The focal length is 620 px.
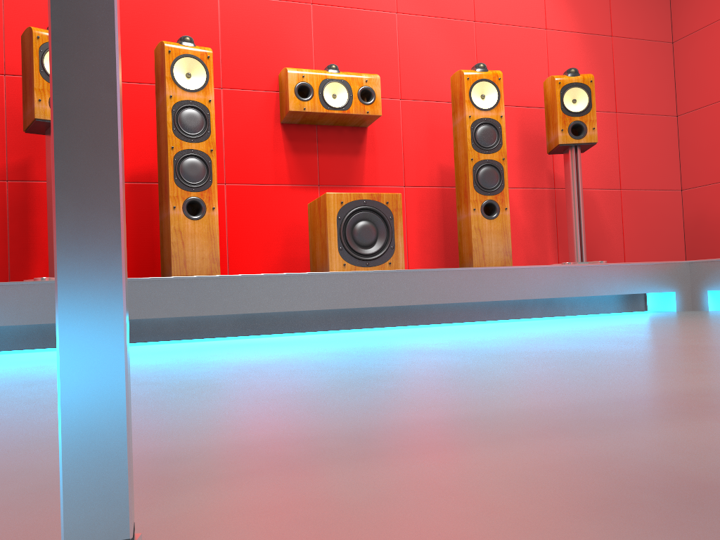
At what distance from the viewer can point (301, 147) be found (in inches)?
132

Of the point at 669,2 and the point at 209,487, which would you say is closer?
the point at 209,487

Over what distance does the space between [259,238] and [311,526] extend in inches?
113

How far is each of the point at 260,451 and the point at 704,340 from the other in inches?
55.2

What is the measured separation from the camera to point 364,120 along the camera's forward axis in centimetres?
334

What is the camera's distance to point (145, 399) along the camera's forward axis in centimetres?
106

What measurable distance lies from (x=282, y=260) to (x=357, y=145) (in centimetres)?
77

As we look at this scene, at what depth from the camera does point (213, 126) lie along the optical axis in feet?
8.81

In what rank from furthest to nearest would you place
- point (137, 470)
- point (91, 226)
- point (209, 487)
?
point (137, 470), point (209, 487), point (91, 226)

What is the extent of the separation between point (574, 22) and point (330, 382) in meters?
3.59

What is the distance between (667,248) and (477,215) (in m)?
1.77

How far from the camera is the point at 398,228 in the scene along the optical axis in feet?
9.34

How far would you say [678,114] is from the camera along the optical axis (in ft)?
13.7

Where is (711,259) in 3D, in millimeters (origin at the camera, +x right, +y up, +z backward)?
(1701, 49, -3020)

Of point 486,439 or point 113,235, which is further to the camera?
point 486,439

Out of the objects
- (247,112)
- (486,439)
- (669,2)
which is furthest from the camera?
(669,2)

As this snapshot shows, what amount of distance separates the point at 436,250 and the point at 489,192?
1.52 feet

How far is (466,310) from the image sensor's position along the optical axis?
2963 mm

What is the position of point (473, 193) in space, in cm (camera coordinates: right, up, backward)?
(56, 38, -309)

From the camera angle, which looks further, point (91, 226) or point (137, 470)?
point (137, 470)

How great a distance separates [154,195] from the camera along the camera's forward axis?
311 centimetres

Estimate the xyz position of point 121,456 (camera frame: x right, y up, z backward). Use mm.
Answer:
(-92, -72, -240)

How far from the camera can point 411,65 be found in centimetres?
358
